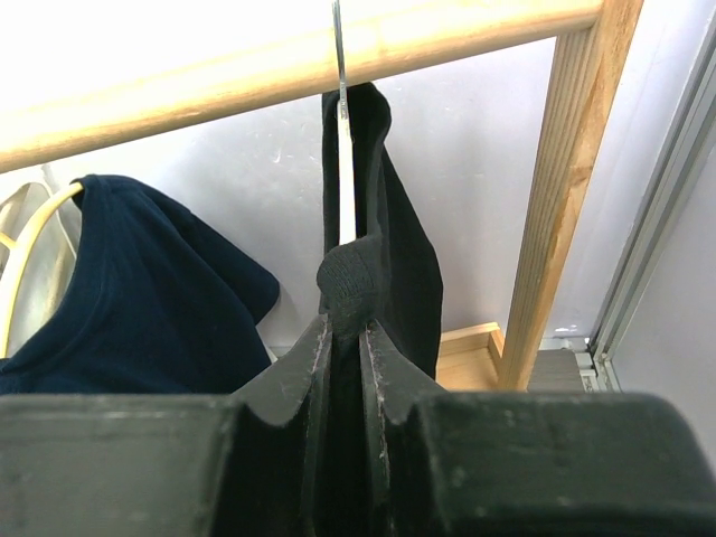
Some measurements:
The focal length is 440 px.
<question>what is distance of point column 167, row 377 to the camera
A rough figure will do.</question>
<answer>Around 41 centimeters</answer>
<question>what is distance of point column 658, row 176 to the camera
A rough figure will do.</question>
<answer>Around 48 centimeters</answer>
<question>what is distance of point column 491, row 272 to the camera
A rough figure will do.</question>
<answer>Around 62 centimeters</answer>
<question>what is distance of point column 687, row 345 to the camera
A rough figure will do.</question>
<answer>Around 48 centimeters</answer>
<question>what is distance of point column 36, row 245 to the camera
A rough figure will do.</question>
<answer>Around 31 centimeters</answer>
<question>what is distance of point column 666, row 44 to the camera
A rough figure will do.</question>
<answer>Around 39 centimeters</answer>
